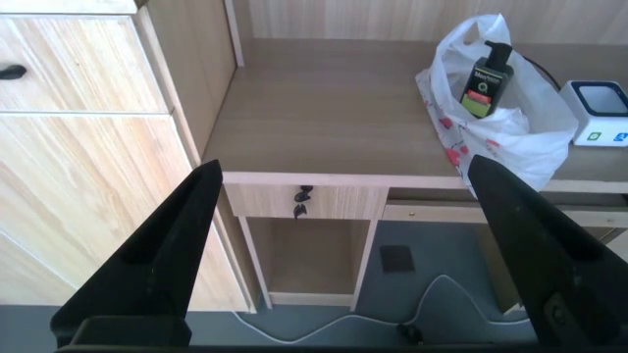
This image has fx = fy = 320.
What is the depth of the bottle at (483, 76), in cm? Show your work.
Actual size ≈ 5.8 cm
Edges: (472, 71), (505, 87)
Size in the image = √((505 - 472)² + (87 - 71)²) = 37 px
Distance = focal length × actual size / size in the image = 320 × 5.8 / 37 = 50.2 cm
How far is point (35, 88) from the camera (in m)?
0.379
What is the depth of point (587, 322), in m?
0.071
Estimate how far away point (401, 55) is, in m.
0.699
